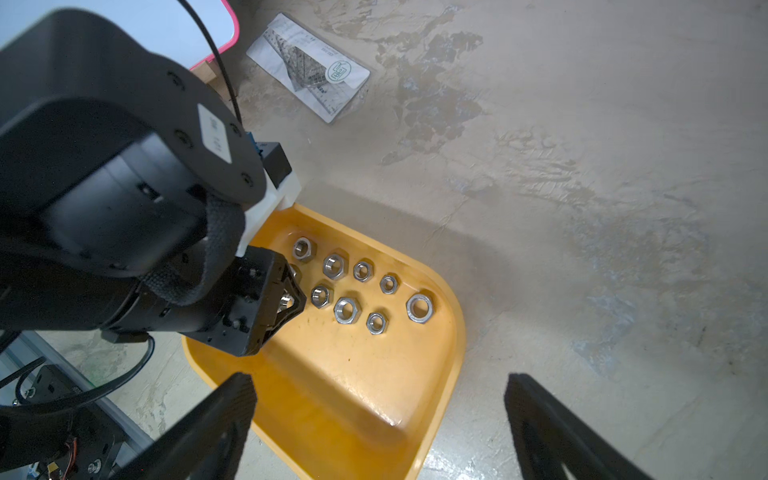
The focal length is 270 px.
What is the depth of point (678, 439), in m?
0.183
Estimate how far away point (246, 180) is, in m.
0.106
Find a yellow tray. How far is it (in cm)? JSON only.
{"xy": [353, 391], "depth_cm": 26.0}
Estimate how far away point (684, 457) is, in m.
0.180
